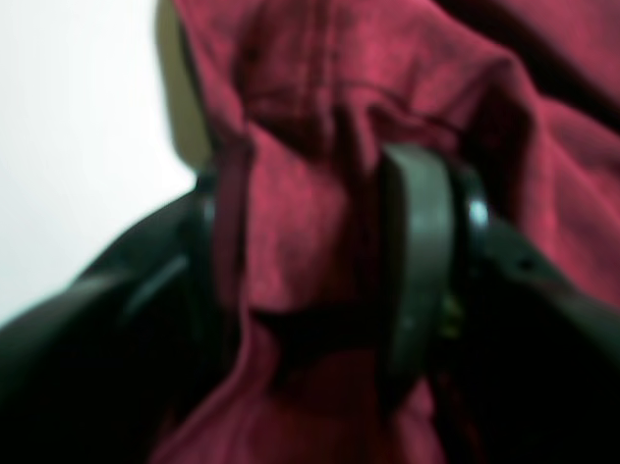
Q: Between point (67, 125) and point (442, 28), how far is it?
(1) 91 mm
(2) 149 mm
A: 1
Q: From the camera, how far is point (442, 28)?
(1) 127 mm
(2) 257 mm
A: 1
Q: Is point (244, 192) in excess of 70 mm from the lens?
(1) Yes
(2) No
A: 1
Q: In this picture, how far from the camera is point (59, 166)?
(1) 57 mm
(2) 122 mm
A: 2
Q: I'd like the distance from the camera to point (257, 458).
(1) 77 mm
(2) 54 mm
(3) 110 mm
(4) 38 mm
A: 3
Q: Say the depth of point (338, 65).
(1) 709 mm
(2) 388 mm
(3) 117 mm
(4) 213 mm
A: 3
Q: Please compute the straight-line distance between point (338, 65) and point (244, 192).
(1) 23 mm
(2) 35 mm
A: 2
